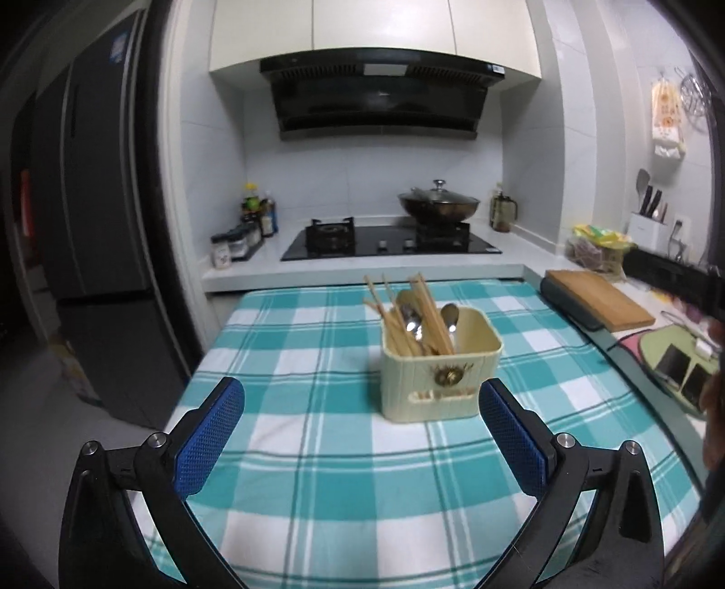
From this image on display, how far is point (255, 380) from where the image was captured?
1.525 ft

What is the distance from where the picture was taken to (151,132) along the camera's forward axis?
19.62 inches

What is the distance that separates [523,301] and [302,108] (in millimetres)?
1057

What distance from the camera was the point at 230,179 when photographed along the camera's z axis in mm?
976

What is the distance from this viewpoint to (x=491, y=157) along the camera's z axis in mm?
1159

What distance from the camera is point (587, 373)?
0.410 metres

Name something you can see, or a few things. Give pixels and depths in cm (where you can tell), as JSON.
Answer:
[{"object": "black hood", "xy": [380, 98], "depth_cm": 90.3}, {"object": "lidded wok", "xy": [438, 206], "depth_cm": 89.4}, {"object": "knife block", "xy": [648, 229]}, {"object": "teal-and-white checked cloth", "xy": [317, 452], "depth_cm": 33.6}, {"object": "black hob", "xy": [389, 244], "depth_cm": 97.6}, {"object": "cream holder", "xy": [442, 367], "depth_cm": 32.7}]

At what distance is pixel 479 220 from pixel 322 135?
0.877m

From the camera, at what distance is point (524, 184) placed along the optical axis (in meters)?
1.021

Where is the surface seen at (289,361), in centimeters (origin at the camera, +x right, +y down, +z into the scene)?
(-13.5, 11.7, 51.5)

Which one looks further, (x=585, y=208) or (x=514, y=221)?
(x=514, y=221)

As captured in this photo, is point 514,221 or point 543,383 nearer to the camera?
point 543,383

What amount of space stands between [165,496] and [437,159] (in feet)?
4.594

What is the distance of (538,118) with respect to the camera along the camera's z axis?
78.7 cm

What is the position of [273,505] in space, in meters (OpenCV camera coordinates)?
(-0.105, 0.248, 0.259)

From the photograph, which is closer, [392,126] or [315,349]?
[315,349]

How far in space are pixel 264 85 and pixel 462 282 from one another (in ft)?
3.883

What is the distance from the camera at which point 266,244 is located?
1059 millimetres
